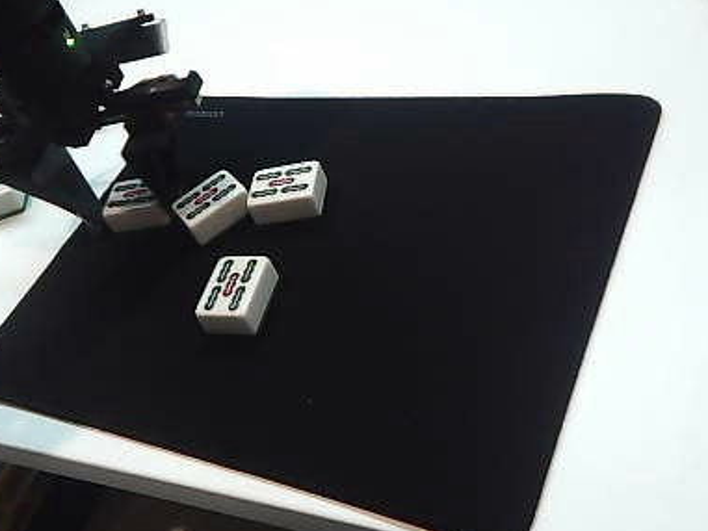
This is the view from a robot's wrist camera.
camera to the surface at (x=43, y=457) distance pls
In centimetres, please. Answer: 46.9 cm.
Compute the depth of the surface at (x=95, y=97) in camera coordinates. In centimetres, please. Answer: Around 50.1 cm.
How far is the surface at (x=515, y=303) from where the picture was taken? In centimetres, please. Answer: The surface at (x=515, y=303) sits about 43.4 cm away.
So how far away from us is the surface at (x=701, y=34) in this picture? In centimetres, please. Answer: Somewhere near 53.4 cm.
